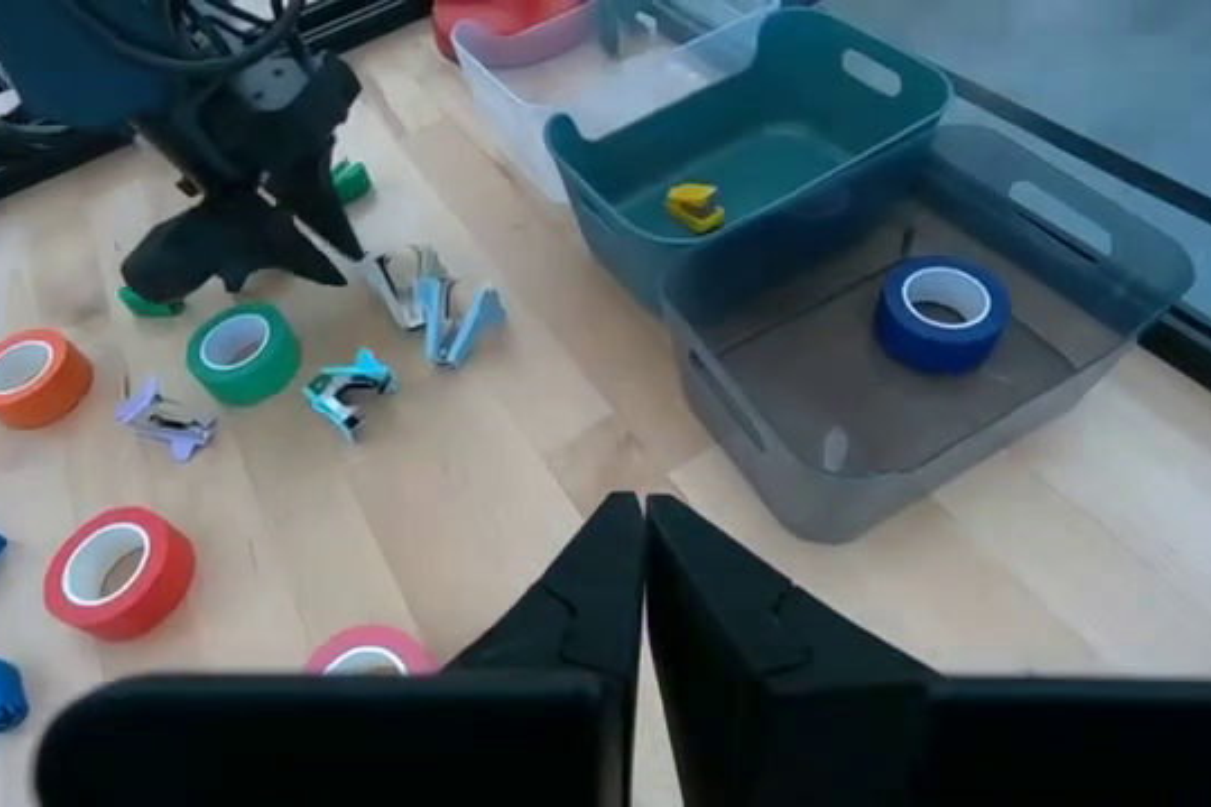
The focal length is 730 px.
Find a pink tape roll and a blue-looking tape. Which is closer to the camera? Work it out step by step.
Pink tape roll: pixel (368, 651), depth ~ 31.5 cm
Blue-looking tape: pixel (936, 346), depth ~ 36.4 cm
Compare the depths: 31.5 < 36.4
Answer: pink tape roll
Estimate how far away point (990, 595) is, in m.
0.31
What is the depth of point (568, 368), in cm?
41.9
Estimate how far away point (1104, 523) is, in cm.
32.5
